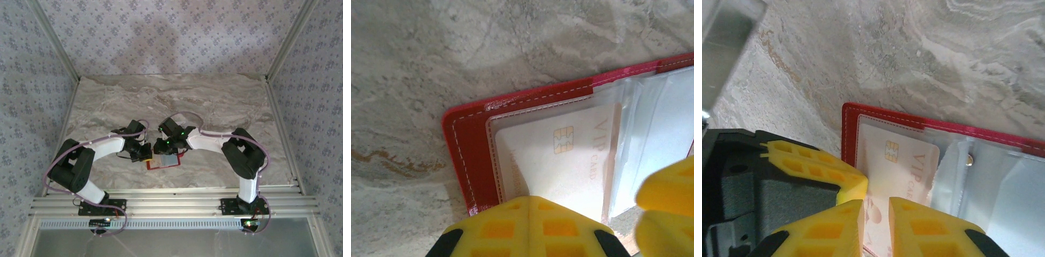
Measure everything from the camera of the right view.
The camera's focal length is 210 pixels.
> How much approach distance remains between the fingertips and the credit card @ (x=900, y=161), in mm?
29
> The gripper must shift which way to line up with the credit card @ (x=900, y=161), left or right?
right
